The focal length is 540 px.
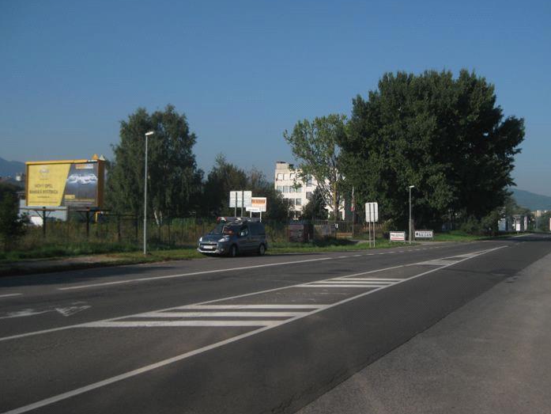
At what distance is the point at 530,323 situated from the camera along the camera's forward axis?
34.9ft

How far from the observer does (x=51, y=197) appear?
3474cm

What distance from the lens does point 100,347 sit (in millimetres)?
8023

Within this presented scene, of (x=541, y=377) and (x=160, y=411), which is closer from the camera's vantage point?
(x=160, y=411)

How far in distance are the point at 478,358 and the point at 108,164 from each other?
74.9 meters

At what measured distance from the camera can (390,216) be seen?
64.0m

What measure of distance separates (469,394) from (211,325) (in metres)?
4.94

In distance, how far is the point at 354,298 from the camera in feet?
44.0

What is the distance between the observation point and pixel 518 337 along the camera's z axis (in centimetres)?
928

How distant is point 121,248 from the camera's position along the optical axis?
94.7 ft

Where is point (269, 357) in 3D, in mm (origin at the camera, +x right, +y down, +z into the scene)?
(-87, 2107, 7576)

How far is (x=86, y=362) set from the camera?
7247 millimetres

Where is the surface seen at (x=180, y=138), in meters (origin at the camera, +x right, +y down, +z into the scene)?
(-12.24, -8.90, 69.77)

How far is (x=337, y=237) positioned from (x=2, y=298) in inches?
1854

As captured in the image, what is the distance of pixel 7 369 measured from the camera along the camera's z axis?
6.88m

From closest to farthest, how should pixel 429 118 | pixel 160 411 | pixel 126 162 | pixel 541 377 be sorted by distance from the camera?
1. pixel 160 411
2. pixel 541 377
3. pixel 429 118
4. pixel 126 162

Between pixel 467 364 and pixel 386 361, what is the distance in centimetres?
112

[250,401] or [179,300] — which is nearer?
[250,401]

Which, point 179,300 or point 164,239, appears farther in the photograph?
point 164,239

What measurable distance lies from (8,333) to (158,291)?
216 inches

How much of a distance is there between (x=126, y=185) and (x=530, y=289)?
56.9 metres

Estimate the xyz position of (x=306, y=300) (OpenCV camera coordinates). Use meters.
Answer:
(0.74, 2.24, 12.92)

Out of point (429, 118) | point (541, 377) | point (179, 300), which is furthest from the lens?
point (429, 118)
